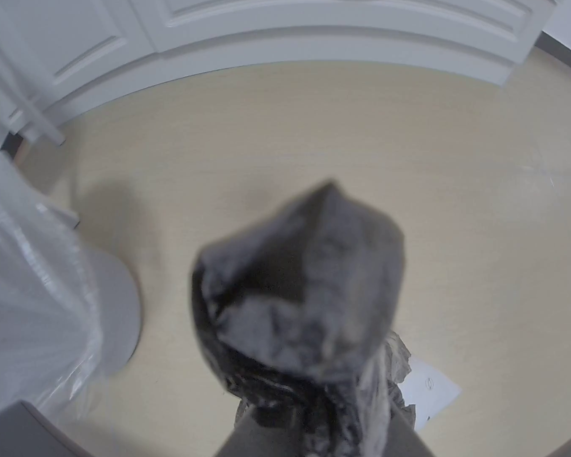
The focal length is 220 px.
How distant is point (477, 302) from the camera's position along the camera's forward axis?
205 mm

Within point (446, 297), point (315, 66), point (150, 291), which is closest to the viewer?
point (446, 297)

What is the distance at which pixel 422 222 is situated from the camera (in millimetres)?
250

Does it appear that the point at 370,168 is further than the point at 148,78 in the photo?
No

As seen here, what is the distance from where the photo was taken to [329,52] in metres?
0.366

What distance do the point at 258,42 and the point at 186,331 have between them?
1.675ft

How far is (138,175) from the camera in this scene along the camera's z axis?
353 millimetres

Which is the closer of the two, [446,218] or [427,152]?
[446,218]

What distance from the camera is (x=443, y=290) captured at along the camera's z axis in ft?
0.719

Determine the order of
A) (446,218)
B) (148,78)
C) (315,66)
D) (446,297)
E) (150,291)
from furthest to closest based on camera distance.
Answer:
(148,78) > (315,66) > (150,291) > (446,218) > (446,297)

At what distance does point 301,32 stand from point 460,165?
375mm

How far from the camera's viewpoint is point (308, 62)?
38.9 centimetres

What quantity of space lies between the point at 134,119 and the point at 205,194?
314 mm

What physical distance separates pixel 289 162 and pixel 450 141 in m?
0.272

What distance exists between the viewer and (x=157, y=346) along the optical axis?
10.02 inches

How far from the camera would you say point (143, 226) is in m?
0.316

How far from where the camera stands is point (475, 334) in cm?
19.2

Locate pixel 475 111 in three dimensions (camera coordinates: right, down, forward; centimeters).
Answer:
(36.6, -23.7, 29.9)

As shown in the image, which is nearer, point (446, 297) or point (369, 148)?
point (446, 297)

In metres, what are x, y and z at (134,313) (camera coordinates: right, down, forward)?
(-0.221, 0.119, 0.272)

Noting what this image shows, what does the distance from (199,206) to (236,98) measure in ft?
0.731

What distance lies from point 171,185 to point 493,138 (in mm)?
576

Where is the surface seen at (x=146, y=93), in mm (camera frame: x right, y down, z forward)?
(-353, -326, 445)
